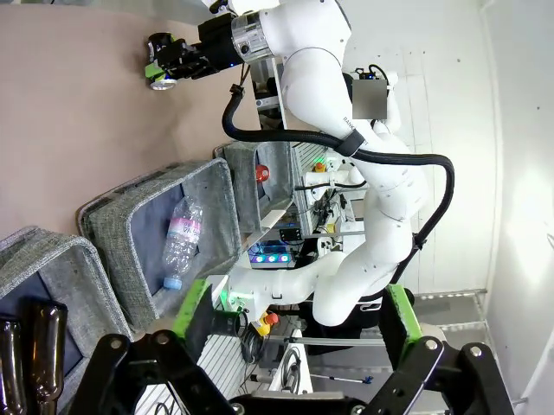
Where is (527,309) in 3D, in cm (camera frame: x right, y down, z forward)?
(268.4, 105.1, 248.1)

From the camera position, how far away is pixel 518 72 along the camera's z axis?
2.23 metres

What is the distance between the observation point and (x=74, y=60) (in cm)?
36.1

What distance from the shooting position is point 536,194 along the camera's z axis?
7.623 feet

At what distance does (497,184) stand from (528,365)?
85.18 inches

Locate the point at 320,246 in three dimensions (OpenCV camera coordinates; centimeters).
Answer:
(28.1, 22.5, 201.3)

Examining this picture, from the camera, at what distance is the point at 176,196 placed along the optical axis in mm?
588

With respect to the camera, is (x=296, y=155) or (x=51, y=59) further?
(x=296, y=155)

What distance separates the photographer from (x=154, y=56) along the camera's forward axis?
0.50 m

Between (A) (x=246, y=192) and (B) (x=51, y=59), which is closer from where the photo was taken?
(B) (x=51, y=59)

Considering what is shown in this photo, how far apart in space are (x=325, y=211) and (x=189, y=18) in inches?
70.97

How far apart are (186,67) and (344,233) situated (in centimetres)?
175.3

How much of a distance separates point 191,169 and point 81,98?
0.22 m

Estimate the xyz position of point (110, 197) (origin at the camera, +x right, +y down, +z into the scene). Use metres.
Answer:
(-0.253, -0.022, 0.430)

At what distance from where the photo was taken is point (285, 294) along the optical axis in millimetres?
965

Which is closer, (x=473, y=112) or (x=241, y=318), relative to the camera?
(x=241, y=318)

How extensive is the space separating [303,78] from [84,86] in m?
0.33

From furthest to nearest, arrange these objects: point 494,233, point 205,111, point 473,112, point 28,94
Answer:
point 494,233
point 473,112
point 205,111
point 28,94

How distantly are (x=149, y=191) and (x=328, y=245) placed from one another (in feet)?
5.87

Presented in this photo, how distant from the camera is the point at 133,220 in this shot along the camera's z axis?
1.571 feet

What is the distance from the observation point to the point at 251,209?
0.75m

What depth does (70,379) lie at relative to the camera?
31.6cm

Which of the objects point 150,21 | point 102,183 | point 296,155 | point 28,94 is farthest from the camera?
point 296,155
